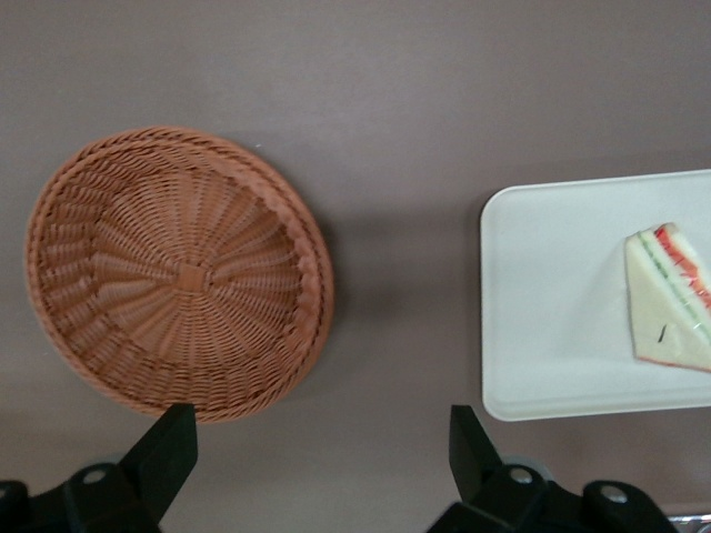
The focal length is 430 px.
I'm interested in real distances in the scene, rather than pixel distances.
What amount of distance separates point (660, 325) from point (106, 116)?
24.04 inches

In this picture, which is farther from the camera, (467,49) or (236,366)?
(236,366)

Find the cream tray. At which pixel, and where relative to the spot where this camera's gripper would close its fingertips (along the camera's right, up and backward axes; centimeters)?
[546,289], offset (21.2, 3.4, -29.4)

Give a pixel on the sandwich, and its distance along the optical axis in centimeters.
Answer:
[669,298], 45.0 centimeters

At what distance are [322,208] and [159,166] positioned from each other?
0.16m

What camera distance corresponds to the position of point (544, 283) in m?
0.46

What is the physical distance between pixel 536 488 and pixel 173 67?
44.3 centimetres

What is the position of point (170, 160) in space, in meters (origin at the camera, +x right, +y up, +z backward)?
(-0.173, 0.103, -0.395)

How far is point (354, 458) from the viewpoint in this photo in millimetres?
518

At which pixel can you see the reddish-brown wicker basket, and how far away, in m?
[177, 277], 0.445 m

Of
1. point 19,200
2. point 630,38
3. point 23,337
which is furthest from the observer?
point 23,337

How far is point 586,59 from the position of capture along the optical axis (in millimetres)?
397

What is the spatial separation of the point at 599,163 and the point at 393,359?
290mm

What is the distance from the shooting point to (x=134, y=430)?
512 millimetres

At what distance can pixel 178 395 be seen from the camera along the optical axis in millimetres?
456

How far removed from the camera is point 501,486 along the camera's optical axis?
10.0cm

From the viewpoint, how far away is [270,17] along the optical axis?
390 millimetres

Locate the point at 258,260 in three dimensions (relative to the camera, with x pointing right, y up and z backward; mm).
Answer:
(-102, 12, -437)

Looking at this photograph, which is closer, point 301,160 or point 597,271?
point 301,160

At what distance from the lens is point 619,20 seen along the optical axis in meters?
0.39
